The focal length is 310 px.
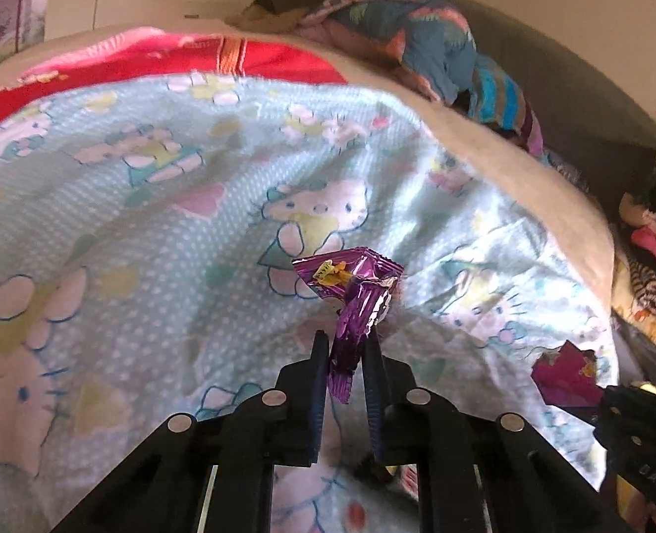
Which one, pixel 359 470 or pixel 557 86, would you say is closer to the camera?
pixel 359 470

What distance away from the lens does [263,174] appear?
0.22m

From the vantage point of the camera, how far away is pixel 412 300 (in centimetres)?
22.7

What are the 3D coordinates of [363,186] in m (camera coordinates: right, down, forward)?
(0.031, -0.070, 0.259)

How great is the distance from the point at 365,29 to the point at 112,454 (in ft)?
4.24

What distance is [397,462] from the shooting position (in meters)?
0.06

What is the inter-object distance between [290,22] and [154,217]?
4.504ft

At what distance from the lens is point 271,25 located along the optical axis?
1003mm

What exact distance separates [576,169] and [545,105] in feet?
1.19

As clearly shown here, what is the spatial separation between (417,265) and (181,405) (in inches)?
7.62

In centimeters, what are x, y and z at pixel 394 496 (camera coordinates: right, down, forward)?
(3.0, 11.1, 11.3)

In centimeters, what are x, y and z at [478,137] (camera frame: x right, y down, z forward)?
(41.8, -36.3, 72.4)

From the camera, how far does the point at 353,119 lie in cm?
39.0

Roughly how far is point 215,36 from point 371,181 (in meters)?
0.46

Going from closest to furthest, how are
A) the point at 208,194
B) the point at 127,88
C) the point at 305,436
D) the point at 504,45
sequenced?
the point at 305,436 → the point at 208,194 → the point at 127,88 → the point at 504,45

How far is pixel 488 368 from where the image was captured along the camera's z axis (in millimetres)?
178

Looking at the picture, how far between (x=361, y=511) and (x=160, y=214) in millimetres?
187

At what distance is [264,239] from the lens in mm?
186

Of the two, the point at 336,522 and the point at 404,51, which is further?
the point at 404,51

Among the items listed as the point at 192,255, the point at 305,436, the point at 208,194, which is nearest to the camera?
the point at 305,436

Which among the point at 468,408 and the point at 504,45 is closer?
the point at 468,408

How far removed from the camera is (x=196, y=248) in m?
0.15

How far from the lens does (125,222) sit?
151 millimetres
